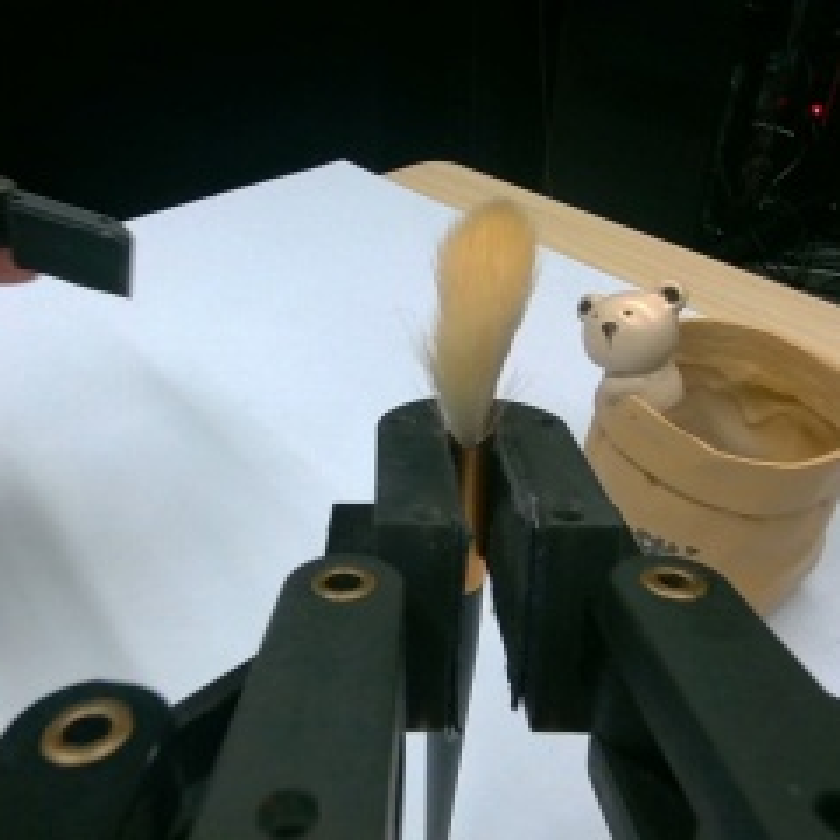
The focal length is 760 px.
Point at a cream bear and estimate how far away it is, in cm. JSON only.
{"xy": [631, 320], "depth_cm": 21.4}
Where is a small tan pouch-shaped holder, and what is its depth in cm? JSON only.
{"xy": [726, 470], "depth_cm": 20.3}
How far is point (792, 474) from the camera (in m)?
0.20
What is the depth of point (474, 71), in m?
1.47
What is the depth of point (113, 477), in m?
0.32
